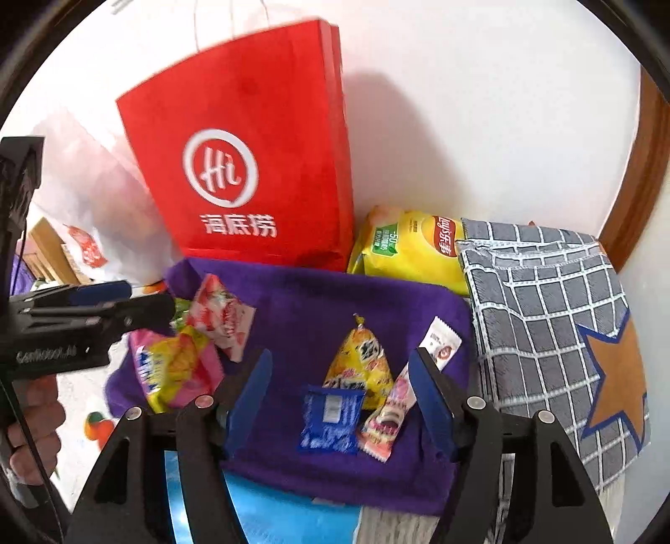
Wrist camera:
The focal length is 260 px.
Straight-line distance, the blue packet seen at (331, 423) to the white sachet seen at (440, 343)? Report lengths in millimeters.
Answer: Just about 107 millimeters.
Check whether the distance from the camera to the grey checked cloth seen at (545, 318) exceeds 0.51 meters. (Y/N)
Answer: N.
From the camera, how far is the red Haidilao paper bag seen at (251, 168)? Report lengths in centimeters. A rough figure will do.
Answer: About 20 centimeters.
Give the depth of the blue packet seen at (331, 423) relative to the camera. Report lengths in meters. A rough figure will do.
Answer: The depth is 0.18 meters.
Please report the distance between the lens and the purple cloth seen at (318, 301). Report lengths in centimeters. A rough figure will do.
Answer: It's 28 centimeters away.
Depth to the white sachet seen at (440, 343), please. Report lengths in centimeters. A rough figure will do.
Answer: The white sachet seen at (440, 343) sits about 19 centimeters away.
